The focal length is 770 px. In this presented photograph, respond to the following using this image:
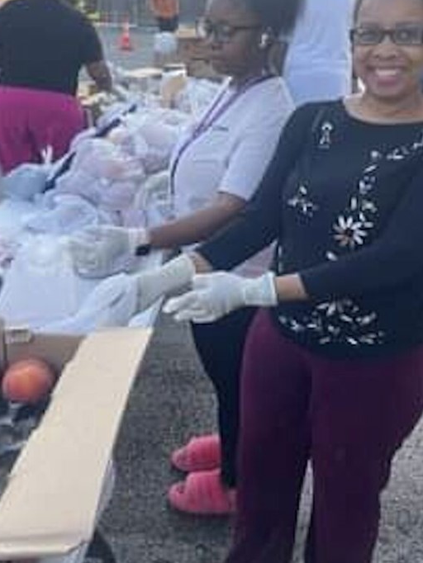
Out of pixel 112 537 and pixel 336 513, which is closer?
pixel 336 513

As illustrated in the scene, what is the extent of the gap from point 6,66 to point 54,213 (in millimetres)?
1064

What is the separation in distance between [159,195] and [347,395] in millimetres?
1321

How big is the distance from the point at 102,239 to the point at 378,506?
94 cm

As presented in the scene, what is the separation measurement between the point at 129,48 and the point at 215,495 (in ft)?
41.2

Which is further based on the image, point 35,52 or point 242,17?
point 35,52

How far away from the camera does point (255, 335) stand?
5.27 feet

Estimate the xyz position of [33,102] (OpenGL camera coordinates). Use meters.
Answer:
(-0.76, 0.76, -3.26)

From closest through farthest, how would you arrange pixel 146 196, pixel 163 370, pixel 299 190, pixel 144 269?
pixel 299 190 < pixel 144 269 < pixel 146 196 < pixel 163 370

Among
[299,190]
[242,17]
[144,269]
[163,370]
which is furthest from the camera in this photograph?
[163,370]

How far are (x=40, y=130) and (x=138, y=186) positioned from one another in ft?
3.05

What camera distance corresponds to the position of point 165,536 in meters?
2.23

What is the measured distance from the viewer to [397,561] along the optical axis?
2.15m

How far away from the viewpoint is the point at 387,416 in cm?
148

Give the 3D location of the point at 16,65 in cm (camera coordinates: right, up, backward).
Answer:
(-82, 91, -323)

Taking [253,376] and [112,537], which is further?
[112,537]

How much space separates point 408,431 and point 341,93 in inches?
102

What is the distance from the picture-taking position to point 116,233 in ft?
6.68

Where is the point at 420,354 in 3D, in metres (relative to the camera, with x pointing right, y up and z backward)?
(0.40, -0.14, -1.48)

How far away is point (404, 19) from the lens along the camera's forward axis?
51.7 inches

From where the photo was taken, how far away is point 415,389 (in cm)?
150

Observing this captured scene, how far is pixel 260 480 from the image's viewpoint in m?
1.69

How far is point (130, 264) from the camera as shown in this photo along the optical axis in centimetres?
215
